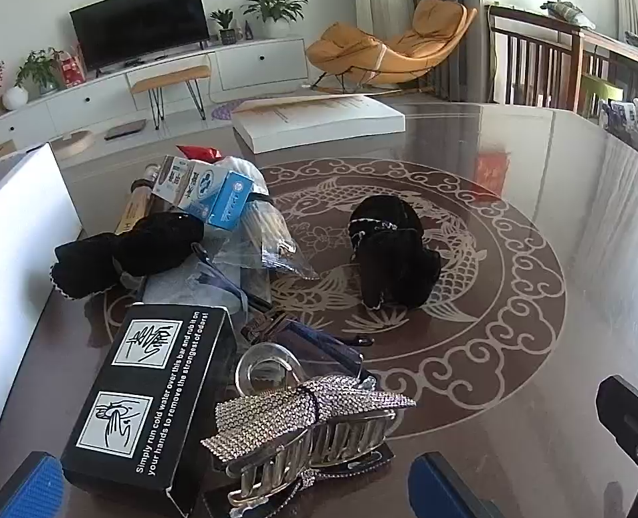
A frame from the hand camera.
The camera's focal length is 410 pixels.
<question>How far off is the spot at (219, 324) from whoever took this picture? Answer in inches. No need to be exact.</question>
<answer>Roughly 8 in</answer>
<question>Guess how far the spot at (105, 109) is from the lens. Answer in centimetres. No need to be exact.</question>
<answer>Roughly 243 cm</answer>
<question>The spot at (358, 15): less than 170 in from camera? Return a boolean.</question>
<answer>True</answer>
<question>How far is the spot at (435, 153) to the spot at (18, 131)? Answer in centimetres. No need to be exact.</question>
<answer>Roughly 298 cm</answer>
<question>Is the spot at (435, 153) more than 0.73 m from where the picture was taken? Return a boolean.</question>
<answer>False</answer>
